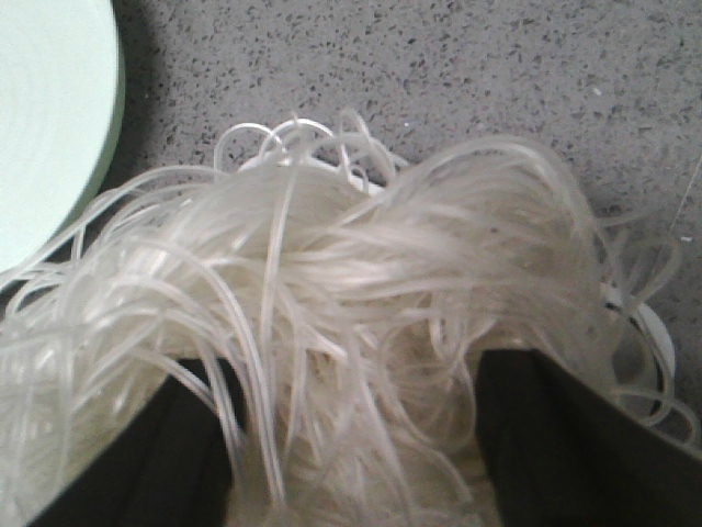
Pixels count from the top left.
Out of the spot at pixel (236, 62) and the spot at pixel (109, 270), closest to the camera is the spot at pixel (109, 270).
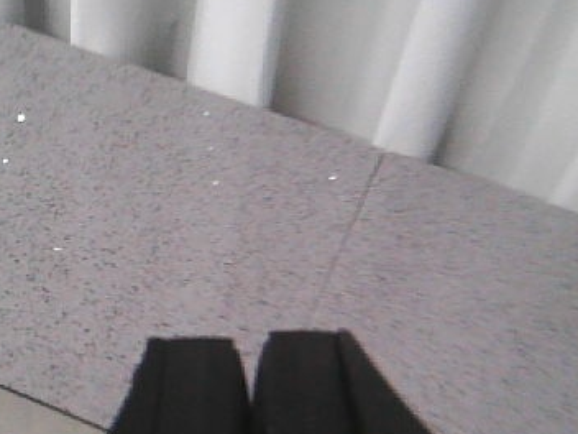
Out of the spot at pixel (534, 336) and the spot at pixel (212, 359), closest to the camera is the spot at pixel (212, 359).
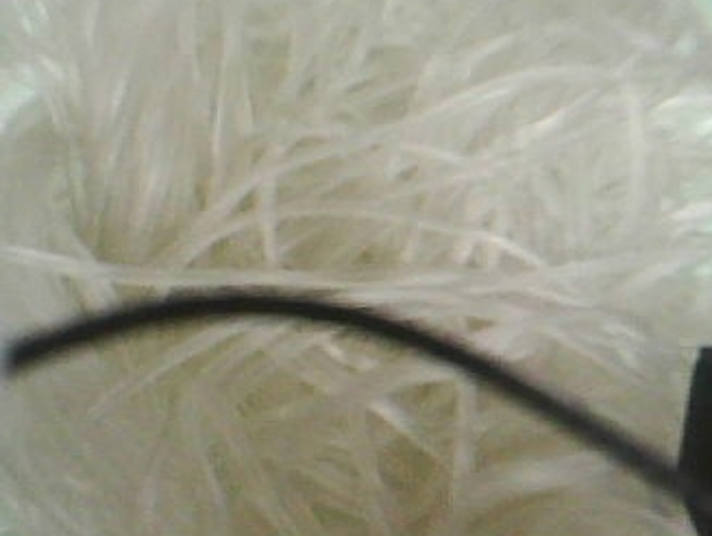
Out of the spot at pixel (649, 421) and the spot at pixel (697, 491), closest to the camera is the spot at pixel (697, 491).
